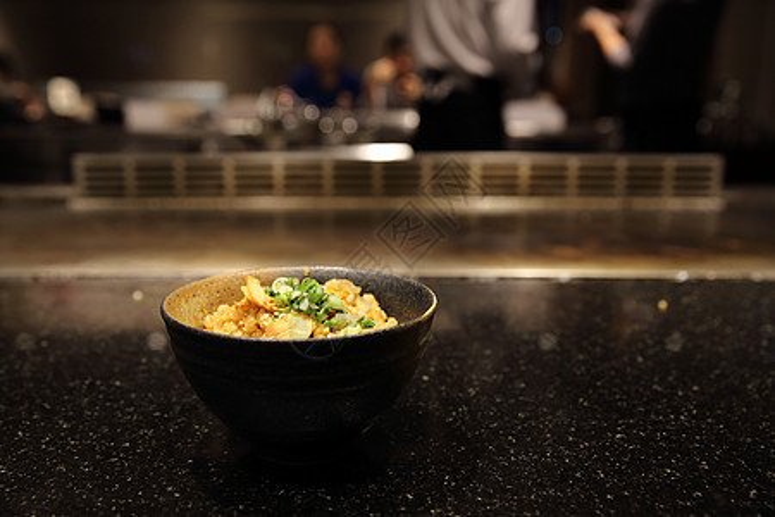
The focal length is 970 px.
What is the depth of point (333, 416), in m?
0.44
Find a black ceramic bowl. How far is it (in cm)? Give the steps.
Position in the image: (300, 367)
Edge pixels: (179, 364), (424, 350)
Apparent size = √((424 − 179)² + (364 − 350)²) = 245 px
Actual size ≈ 11.0 cm
Distance from the camera = focal length × actual size / apparent size = 970 × 11.0 / 245 = 43.6 cm
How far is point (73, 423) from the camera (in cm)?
52.0
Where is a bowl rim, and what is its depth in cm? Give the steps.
Position in the image: (298, 342)
Edge pixels: (161, 307), (436, 300)
Apparent size = √((436 − 161)² + (307 − 300)²) = 275 px
Actual size ≈ 12.7 cm
Distance from the camera = focal length × actual size / apparent size = 970 × 12.7 / 275 = 44.8 cm
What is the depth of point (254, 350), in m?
0.42
